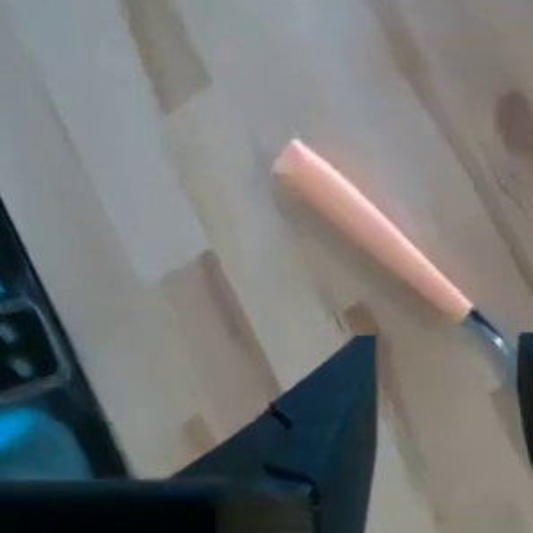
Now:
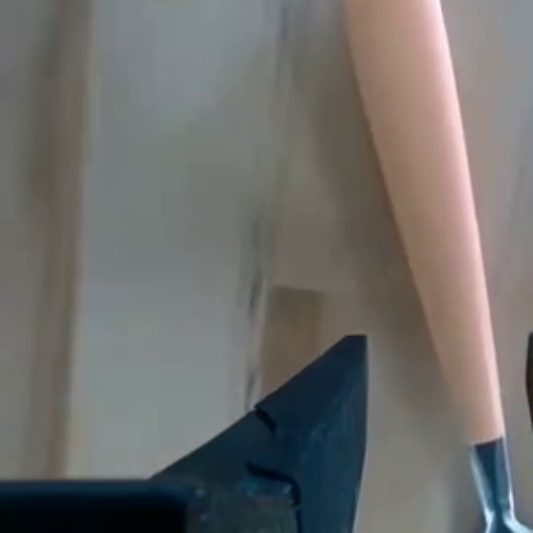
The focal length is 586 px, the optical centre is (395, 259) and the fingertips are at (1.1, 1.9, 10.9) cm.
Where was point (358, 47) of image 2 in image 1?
[307, 200]
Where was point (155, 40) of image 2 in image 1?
[242, 251]
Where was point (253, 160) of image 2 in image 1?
[301, 267]
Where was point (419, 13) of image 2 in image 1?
[319, 173]
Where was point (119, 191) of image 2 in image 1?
[262, 315]
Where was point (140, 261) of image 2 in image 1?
[285, 336]
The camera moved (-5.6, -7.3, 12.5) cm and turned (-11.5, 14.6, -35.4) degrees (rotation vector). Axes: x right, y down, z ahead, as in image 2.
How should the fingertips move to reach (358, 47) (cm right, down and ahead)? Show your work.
Same point in image 1: (307, 200)
Lens distortion: small
With the camera's turn undone = (307, 200) rotated by (11.5, -14.6, 35.4) degrees = (242, -18)
Parallax in x = 242 − 358 = -116 px
Pixels from centre = 242 − 395 = -153 px
Depth = (focal length × move right − pixels from centre × move ahead) / parallax = (586 × (-5.6) − (-153) × 12.5) / (-116) = (-3281.6 − (-1912.5)) / (-116) = -1369.1 / (-116) = 11.8 cm
Right of the camera = (x − centre x) × depth / focal length = (358 − 395) × 11.8 / 586 = -0.7 cm
Down from the camera = (y − centre y) × depth / focal length = (47 − 259) × 11.8 / 586 = -4.3 cm
Offset = (right, down, depth) − fingertips = (-0.7, -4.3, 11.8) − (1.1, 1.9, 10.9) = (-1.8, -6.2, 0.9) cm
Between the fingers? no
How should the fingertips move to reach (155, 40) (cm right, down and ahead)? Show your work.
Same point in image 1: (242, 251)
Lens distortion: small
With the camera's turn undone = (242, 251) rotated by (11.5, -14.6, 35.4) degrees = (145, -19)
Parallax in y = -19 − 40 = -59 px
Pixels from centre = -19 − 259 = -278 px
Depth = (focal length × move down − pixels from centre × move ahead) / parallax = (586 × (-7.3) − (-278) × 12.5) / (-59) = (-4277.8 − (-3475)) / (-59) = -802.8 / (-59) = 13.6 cm
Right of the camera = (x − centre x) × depth / focal length = (155 − 395) × 13.6 / 586 = -5.6 cm
Down from the camera = (y − centre y) × depth / focal length = (40 − 259) × 13.6 / 586 = -5.1 cm
Offset = (right, down, depth) − fingertips = (-5.6, -5.1, 13.6) − (1.1, 1.9, 10.9) = (-6.7, -7.0, 2.7) cm
Between the fingers? no
